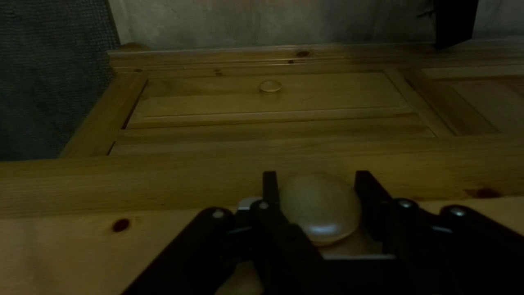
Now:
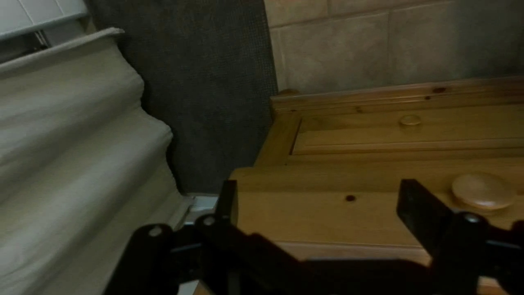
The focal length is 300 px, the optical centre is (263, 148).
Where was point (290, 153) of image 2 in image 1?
[124, 126]
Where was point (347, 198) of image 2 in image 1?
[115, 226]
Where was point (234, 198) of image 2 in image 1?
on the gripper
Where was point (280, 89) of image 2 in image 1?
[122, 42]
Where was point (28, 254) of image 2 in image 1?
out of view
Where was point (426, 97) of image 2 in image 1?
[290, 61]
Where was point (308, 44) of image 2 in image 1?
out of view
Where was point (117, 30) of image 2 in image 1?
out of view
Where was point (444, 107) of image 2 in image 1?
[306, 72]
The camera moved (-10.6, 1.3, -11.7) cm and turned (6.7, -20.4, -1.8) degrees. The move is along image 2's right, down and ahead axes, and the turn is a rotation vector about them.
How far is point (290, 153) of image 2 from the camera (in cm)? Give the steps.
In image 1: (124, 126)
Lens distortion: small
With the camera's turn undone = (124, 126) rotated by (-6.7, 20.4, 1.8) degrees = (240, 160)
Parallax in x = 240 - 290 = -50 px
Pixels from centre = 240 - 263 = -23 px
Depth = (focal length * move right - pixels from centre * move ahead) / parallax = (300 * (-10.6) - (-23) * (-11.7)) / (-50) = (-3180 - 269.1) / (-50) = -3449.1 / (-50) = 69.0 cm
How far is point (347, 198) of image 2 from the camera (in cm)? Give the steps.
In image 1: (115, 226)
Lens distortion: small
With the camera's turn undone = (115, 226) rotated by (-6.7, 20.4, 1.8) degrees = (227, 252)
Parallax in x = 227 - 347 = -120 px
Pixels from centre = 227 - 263 = -36 px
Depth = (focal length * move right - pixels from centre * move ahead) / parallax = (300 * (-10.6) - (-36) * (-11.7)) / (-120) = (-3180 - 421.2) / (-120) = -3601.2 / (-120) = 30.0 cm
